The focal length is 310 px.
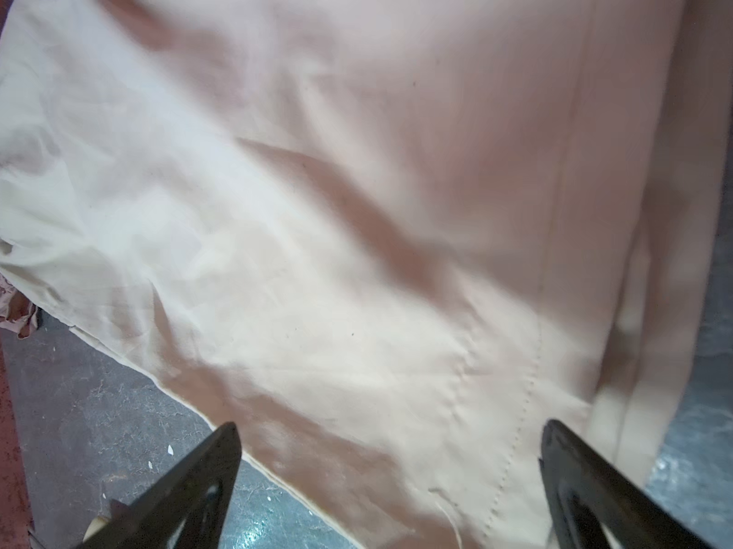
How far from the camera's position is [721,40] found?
0.269 ft

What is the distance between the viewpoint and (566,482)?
7.7cm

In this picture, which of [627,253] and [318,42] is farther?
[318,42]

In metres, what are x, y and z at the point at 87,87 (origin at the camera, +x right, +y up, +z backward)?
(-0.177, 0.112, -0.204)

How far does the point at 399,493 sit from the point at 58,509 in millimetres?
625

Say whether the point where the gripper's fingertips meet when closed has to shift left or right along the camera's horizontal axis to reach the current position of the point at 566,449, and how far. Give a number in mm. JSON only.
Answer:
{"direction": "right", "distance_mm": 47}

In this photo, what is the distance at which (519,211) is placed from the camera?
11.4 centimetres

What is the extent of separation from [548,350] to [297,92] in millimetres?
144

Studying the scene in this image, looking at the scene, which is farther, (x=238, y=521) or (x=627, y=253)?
(x=238, y=521)

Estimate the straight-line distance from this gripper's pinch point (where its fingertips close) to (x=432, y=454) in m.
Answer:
0.06

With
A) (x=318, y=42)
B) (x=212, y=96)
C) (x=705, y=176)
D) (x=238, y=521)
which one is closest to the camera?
(x=705, y=176)

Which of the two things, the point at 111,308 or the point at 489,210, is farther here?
the point at 111,308

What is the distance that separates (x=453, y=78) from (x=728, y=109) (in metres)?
0.08

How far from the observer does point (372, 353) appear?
14.6cm

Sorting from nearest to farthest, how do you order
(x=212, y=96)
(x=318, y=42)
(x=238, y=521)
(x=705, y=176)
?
1. (x=705, y=176)
2. (x=318, y=42)
3. (x=212, y=96)
4. (x=238, y=521)

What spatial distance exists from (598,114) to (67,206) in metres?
0.34

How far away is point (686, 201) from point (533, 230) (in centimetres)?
4.4

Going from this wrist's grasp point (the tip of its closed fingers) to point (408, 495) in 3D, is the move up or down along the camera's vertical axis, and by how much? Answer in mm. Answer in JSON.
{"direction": "down", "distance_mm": 52}

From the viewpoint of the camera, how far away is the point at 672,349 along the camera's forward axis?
0.10 meters

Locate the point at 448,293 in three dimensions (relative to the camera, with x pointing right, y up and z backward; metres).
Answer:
(0.034, -0.007, -0.127)

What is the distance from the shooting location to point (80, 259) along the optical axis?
27.1 cm

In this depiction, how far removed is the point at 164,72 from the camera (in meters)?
0.16

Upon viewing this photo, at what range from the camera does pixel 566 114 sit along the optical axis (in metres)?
0.10

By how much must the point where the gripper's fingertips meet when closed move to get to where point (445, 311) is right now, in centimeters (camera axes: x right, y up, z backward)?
(2.9, 3.4, -3.2)

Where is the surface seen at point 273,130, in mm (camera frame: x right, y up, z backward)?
(-42, 62, -144)

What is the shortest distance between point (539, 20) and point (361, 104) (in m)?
0.07

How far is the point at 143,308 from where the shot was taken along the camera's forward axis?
0.791ft
